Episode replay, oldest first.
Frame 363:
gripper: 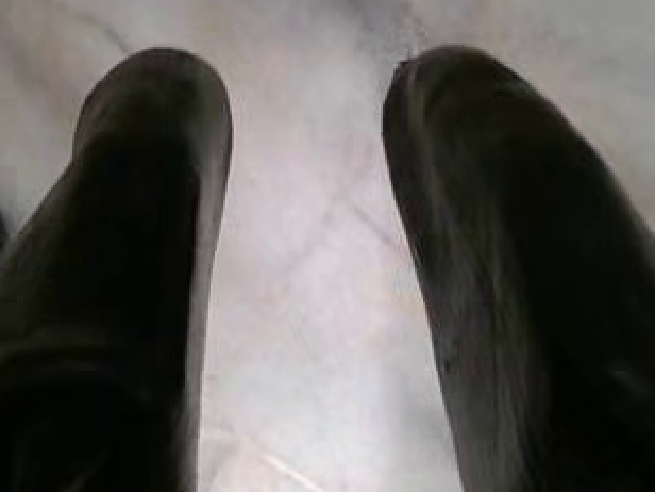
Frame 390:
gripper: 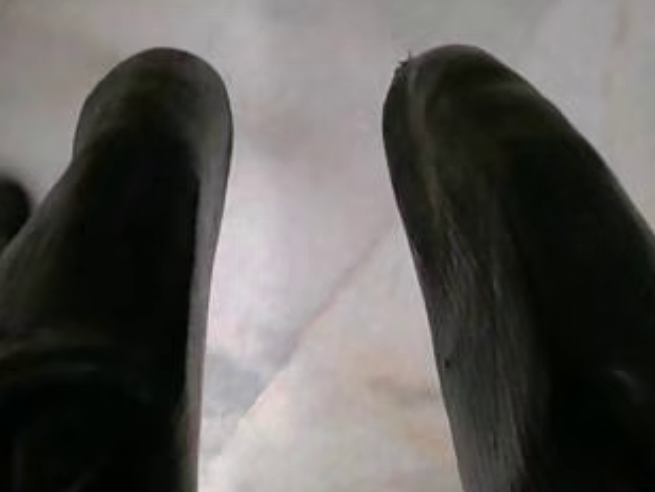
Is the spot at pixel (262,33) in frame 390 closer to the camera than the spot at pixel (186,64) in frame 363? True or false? False.
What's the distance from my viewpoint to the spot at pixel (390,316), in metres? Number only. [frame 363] 0.677
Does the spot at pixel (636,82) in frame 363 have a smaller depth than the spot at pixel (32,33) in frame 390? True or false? False.
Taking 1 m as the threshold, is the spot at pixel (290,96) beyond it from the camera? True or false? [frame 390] False.
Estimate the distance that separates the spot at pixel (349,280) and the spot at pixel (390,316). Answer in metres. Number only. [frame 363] 0.043
